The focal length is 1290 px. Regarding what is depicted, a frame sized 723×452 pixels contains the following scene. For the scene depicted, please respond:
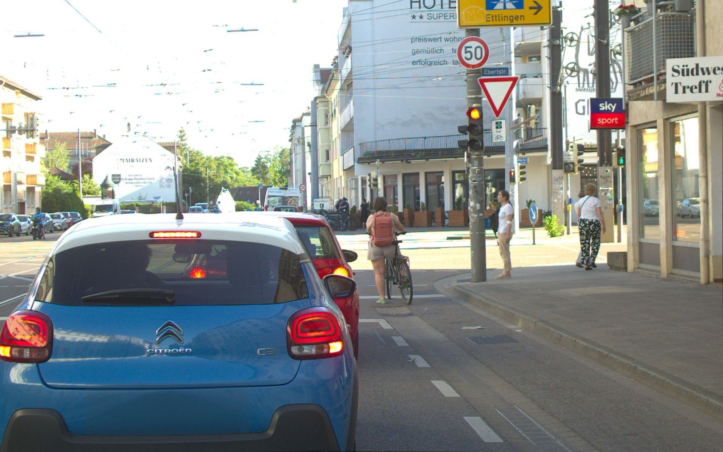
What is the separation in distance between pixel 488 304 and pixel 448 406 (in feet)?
31.3

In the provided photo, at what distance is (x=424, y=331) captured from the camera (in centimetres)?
1620

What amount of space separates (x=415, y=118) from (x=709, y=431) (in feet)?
216

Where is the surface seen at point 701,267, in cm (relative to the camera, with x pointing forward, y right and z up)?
(2020, 536, -73)

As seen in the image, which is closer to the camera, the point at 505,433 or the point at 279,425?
the point at 279,425

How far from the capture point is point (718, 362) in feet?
36.3

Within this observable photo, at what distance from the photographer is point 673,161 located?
2122 centimetres

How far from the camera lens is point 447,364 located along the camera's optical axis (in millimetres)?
12653

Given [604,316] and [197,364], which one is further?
[604,316]

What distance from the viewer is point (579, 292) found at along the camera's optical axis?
62.9 ft

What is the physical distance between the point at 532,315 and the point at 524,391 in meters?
5.34

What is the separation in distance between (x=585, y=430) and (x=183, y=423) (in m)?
4.04

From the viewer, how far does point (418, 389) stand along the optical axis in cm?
1083

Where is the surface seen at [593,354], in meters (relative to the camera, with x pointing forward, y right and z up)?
(12.66, 2.30, -1.30)

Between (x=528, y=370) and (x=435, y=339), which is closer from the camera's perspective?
(x=528, y=370)

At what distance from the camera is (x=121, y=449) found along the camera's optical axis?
550 cm

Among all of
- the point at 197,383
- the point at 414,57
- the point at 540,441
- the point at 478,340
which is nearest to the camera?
the point at 197,383

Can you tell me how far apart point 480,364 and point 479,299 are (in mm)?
7482

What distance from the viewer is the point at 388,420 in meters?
9.35

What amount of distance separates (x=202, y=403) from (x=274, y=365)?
357mm

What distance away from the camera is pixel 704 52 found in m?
19.0

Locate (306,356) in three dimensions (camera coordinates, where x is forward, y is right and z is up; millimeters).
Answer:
(5754, -233, -600)

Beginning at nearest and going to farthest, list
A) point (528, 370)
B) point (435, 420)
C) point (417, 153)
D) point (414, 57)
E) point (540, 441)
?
point (540, 441), point (435, 420), point (528, 370), point (417, 153), point (414, 57)
